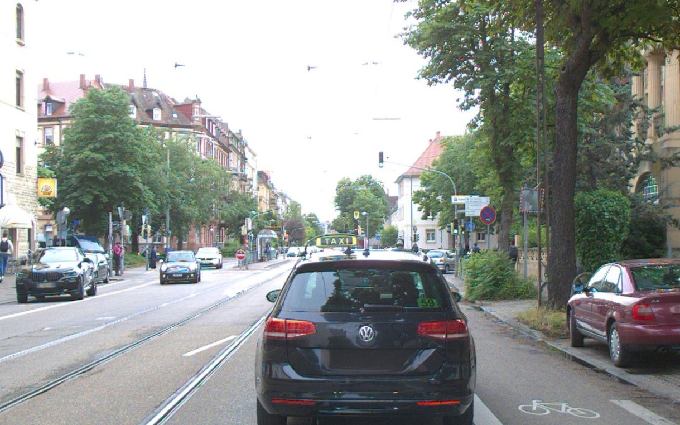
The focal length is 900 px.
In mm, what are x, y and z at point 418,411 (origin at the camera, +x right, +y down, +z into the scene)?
(567, 1365, 6439)

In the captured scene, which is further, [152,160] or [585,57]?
[152,160]

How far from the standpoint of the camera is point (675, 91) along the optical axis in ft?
114

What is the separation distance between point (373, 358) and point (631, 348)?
694 centimetres

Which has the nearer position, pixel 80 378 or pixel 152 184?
pixel 80 378

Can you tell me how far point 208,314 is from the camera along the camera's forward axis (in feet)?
66.5

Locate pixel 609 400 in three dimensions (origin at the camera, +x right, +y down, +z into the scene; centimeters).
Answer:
(286, 190, 942)

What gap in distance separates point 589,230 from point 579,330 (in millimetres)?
15325

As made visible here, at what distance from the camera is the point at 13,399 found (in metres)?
9.07

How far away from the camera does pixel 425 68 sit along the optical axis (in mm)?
31712

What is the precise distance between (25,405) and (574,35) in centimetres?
1347

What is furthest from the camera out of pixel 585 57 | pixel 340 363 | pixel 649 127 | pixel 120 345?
pixel 649 127

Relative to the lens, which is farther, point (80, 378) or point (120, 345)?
point (120, 345)

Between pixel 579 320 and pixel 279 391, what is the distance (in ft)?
30.9

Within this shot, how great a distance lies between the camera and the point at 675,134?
34.5 metres

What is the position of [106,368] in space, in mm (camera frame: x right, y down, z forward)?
(-2908, 1855, 11282)

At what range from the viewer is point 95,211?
73.1 m

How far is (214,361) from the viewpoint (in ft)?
39.4

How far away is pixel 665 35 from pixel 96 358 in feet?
43.7

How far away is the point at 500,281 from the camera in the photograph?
91.6 feet

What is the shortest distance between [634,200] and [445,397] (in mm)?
27837

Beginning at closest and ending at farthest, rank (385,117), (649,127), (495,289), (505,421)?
(505,421) < (495,289) < (649,127) < (385,117)

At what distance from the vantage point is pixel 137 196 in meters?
71.6
